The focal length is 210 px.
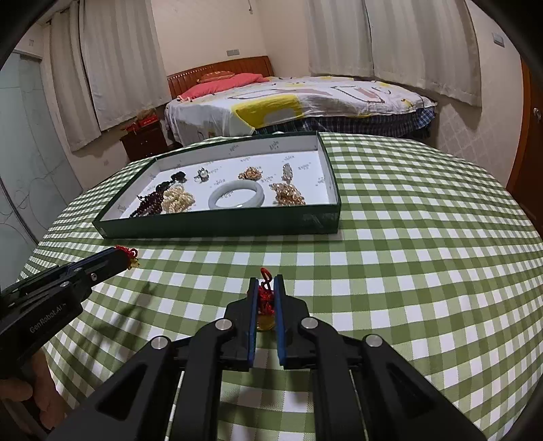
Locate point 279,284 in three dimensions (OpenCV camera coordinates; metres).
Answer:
(0.008, 0.028, 0.110)

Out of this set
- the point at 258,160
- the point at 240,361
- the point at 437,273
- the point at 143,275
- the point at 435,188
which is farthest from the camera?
the point at 258,160

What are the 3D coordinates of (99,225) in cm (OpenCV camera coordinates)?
(-23.8, -1.1, 22.9)

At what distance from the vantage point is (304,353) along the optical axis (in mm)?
64

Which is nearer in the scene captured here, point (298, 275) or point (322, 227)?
point (298, 275)

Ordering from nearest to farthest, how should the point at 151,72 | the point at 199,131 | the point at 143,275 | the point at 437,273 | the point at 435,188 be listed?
the point at 437,273
the point at 143,275
the point at 435,188
the point at 199,131
the point at 151,72

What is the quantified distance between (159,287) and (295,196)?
6.65 inches

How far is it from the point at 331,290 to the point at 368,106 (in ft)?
2.883

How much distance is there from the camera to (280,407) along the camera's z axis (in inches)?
3.70

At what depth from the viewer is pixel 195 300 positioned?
0.163m

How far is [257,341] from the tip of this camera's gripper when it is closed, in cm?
3.9

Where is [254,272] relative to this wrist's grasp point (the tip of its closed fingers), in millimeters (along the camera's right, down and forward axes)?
(-10, -2, 47)

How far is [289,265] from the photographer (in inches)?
6.93

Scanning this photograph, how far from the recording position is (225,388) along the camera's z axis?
0.351 ft

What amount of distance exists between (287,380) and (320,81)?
1555 millimetres

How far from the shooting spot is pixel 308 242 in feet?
0.628

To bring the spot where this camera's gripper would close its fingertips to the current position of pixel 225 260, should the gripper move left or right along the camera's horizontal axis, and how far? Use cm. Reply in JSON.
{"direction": "left", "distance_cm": 3.8}

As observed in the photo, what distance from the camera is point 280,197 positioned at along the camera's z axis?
0.776 feet

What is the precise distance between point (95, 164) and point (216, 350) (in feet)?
9.322

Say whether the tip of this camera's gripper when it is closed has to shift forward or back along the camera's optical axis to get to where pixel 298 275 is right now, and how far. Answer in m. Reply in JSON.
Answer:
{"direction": "forward", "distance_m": 0.037}

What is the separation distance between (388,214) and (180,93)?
8.544 feet

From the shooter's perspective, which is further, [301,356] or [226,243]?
[226,243]

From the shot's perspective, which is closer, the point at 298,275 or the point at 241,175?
the point at 298,275

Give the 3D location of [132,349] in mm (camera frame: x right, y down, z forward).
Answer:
(-113, 100, 130)

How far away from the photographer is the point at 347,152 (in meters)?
0.314

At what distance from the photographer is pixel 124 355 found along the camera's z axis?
4.94 inches

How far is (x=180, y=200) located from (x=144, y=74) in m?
2.488
